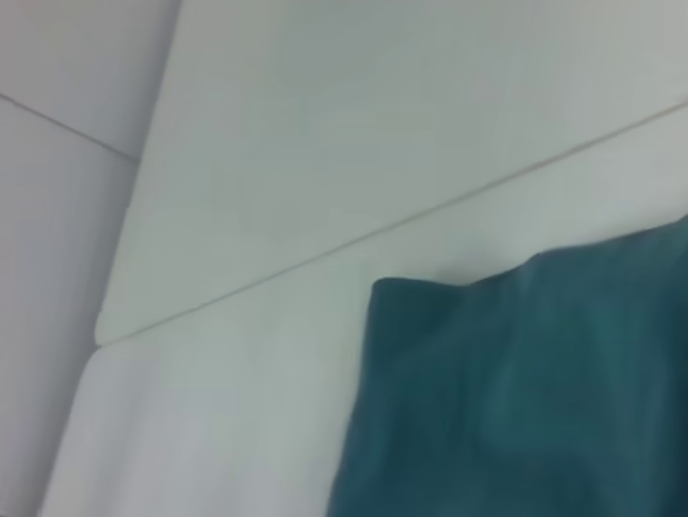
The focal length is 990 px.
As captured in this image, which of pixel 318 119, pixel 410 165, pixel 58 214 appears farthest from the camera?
pixel 58 214

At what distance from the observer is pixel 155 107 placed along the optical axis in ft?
3.489

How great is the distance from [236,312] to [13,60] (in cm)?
44.4

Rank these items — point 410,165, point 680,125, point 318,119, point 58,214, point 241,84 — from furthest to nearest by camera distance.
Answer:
point 58,214 → point 241,84 → point 318,119 → point 410,165 → point 680,125

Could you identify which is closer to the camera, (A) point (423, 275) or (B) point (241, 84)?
(A) point (423, 275)

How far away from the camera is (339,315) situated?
0.608 meters

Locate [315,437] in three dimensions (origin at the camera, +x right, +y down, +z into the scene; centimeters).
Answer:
(-1.7, 10.5, 57.9)

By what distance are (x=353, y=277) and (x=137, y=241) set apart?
40.7cm

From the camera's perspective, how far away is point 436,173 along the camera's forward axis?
1.907 feet

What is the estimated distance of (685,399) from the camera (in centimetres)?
32.3

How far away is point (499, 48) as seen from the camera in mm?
578

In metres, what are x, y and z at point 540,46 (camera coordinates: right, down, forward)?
(0.106, -0.114, 0.547)

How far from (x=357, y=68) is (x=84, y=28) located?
0.453 m

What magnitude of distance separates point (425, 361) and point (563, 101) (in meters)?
0.150

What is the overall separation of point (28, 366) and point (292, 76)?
0.396 m

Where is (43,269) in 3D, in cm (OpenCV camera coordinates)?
(-29.7, 1.1, 98.9)

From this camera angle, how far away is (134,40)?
1.084 meters

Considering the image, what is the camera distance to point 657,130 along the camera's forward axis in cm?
45.0

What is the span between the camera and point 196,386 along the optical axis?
0.733 meters

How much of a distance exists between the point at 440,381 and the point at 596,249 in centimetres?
10.6

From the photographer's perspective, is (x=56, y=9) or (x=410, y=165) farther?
(x=56, y=9)

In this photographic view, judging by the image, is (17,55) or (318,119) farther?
(17,55)

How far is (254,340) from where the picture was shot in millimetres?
687
